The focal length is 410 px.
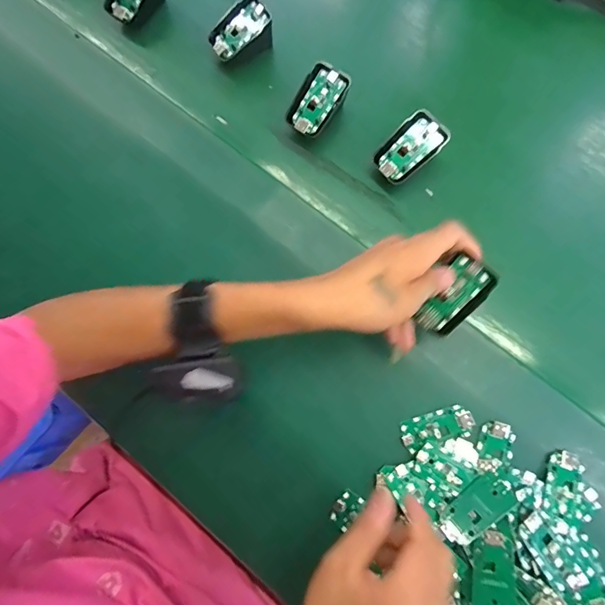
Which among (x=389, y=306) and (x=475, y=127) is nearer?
(x=389, y=306)

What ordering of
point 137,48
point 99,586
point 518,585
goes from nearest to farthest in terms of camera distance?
point 518,585 → point 99,586 → point 137,48

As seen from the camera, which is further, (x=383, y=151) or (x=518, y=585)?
(x=383, y=151)

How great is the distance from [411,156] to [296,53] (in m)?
0.23

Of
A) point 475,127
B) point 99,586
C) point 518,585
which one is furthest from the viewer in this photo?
point 475,127

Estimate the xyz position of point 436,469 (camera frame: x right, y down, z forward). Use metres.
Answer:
(0.116, 0.146, 0.354)

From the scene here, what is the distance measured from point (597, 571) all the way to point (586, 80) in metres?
0.58

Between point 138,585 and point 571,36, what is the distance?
80.9 centimetres

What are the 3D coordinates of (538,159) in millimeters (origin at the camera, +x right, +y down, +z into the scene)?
(359, -219, 619)

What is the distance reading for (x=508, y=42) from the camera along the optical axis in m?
0.55

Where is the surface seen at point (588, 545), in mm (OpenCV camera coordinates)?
(244, 208, 347)

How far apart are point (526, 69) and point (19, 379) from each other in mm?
692

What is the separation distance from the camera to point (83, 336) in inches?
11.39

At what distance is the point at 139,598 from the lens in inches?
14.92

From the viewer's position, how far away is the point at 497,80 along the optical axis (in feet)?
1.91

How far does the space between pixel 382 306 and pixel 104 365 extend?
0.22 m

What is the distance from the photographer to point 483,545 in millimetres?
327

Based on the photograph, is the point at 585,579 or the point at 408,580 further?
the point at 585,579

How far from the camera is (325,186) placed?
0.44 meters

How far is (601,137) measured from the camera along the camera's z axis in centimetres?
57.1

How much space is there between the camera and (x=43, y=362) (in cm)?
27.9

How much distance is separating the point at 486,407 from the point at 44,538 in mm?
426

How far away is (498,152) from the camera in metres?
0.63
